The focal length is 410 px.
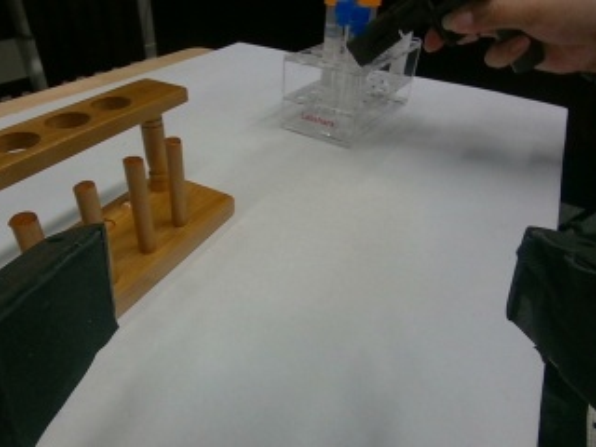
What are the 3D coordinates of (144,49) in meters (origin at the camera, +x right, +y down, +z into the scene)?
(-0.982, -1.111, 2.511)

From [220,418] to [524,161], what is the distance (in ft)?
1.16

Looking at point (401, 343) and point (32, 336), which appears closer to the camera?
point (32, 336)

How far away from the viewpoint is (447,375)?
0.641ft

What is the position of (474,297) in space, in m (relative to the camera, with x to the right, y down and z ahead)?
(0.101, 0.042, 0.239)

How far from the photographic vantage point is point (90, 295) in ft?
0.24

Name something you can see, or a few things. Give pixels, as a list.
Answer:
- clear rack [351, 90]

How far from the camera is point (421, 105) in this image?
1.634 feet

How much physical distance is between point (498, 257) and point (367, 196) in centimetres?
10.1

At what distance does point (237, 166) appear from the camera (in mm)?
346

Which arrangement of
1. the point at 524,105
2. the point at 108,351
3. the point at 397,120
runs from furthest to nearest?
the point at 524,105 > the point at 397,120 > the point at 108,351

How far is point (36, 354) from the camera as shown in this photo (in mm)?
60

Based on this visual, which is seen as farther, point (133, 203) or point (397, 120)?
point (397, 120)

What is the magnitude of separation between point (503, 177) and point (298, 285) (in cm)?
22.7

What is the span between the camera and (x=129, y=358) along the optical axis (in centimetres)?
18.8

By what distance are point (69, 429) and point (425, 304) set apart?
0.606 feet

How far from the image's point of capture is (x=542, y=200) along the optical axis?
1.092 feet

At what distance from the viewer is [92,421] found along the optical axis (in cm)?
16.3
